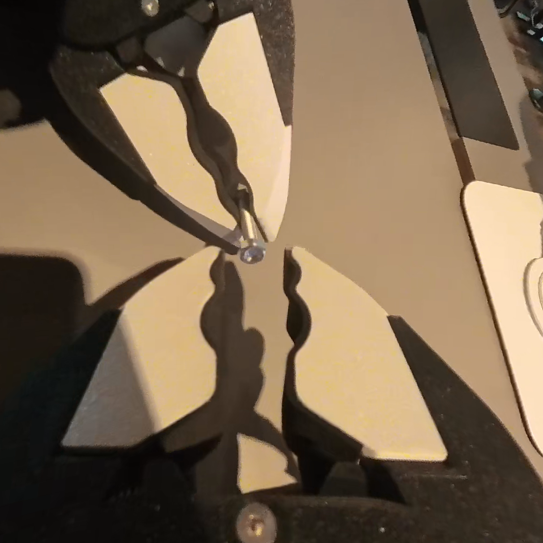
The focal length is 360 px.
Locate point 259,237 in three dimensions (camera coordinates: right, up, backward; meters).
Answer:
(-0.008, 0.020, -0.205)

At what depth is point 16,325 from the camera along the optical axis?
0.142 m

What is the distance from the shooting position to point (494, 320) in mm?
288

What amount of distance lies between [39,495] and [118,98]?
0.133 meters

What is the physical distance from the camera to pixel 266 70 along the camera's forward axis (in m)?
0.136

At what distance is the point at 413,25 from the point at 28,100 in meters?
0.362

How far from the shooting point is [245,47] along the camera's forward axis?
5.20 inches

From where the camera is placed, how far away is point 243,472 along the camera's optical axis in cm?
16.7

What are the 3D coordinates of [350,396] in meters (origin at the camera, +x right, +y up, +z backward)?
(0.015, -0.024, -0.072)

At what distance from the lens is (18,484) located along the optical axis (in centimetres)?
5.4

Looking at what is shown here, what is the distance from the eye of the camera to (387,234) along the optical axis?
0.855 ft

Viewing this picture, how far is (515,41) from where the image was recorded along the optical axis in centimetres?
366.7

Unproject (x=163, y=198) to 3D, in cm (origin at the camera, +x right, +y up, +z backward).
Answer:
(-5.8, 3.9, -18.9)

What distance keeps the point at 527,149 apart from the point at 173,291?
448mm

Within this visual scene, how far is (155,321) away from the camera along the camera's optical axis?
0.087 m
